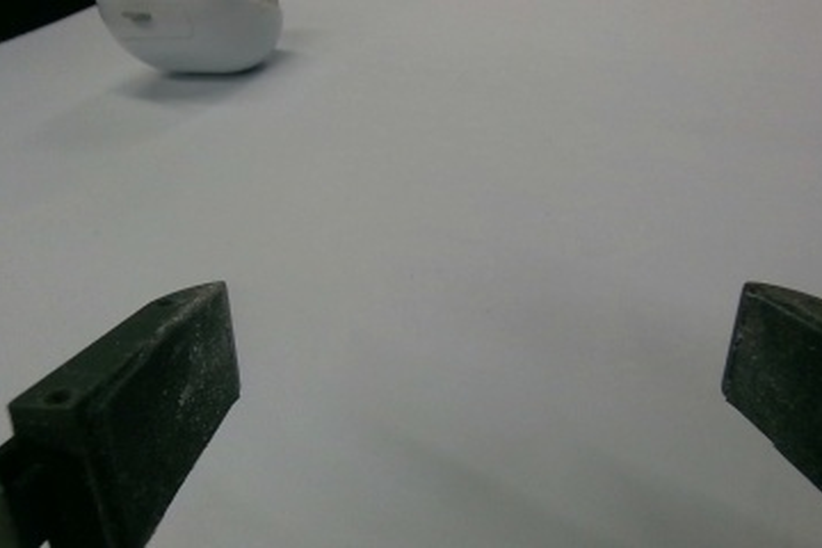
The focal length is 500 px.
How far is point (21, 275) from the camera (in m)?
0.231
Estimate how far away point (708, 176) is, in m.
0.188
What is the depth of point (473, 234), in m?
0.190
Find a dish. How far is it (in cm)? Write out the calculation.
Position in the image: (190, 35)
Edges: (115, 36), (279, 36)
Apparent span = 279 - 115 = 164 px
Actual span: about 11.7 cm
Depth = focal length * actual span / apparent span = 500 * 11.7 / 164 = 35.7 cm
